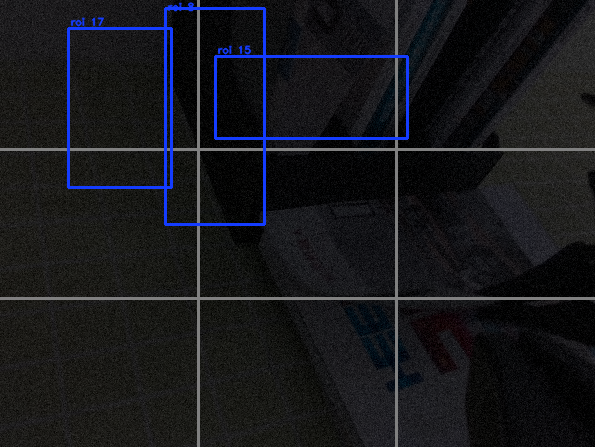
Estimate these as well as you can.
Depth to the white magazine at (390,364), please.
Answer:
0.418 m.
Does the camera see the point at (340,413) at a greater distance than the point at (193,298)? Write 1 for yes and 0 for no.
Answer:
0
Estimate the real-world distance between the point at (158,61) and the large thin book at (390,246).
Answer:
0.355 m.
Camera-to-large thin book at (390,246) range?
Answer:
0.496 m.
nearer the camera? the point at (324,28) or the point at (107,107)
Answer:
The point at (324,28).
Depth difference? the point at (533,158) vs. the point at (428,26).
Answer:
0.286 m.
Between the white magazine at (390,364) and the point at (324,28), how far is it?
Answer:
0.241 m.
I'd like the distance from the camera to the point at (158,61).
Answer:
0.653 m.
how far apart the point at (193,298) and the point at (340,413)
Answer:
0.149 m.
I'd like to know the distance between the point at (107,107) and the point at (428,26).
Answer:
0.329 m.
